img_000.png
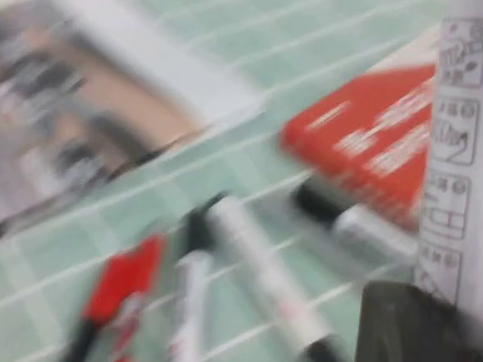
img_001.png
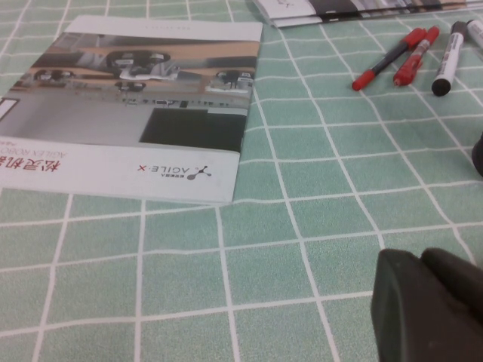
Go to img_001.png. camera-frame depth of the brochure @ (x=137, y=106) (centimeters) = 39.1
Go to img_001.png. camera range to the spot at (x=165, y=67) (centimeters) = 44.1
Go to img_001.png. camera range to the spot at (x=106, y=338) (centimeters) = 23.3
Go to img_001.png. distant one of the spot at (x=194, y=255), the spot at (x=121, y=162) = spot at (x=121, y=162)
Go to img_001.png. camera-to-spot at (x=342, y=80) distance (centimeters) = 42.6
